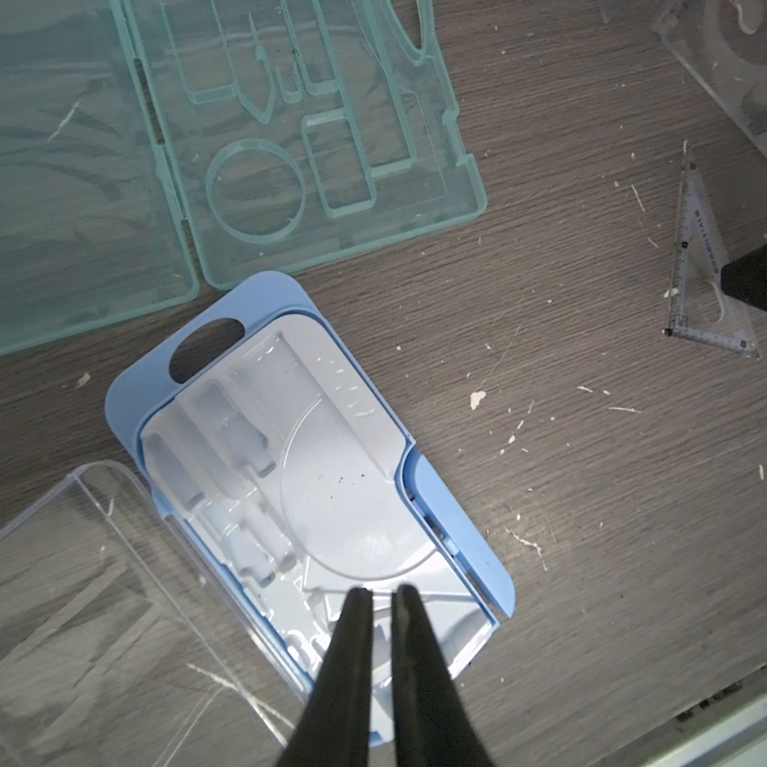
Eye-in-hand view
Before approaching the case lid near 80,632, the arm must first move 13 cm to the left and 9 cm down.
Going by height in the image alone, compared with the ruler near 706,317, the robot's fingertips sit lower.
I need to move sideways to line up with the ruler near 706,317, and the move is 20 cm to the right.
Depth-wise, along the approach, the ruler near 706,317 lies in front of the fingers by 18 cm.
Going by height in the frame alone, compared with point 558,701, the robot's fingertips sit higher.
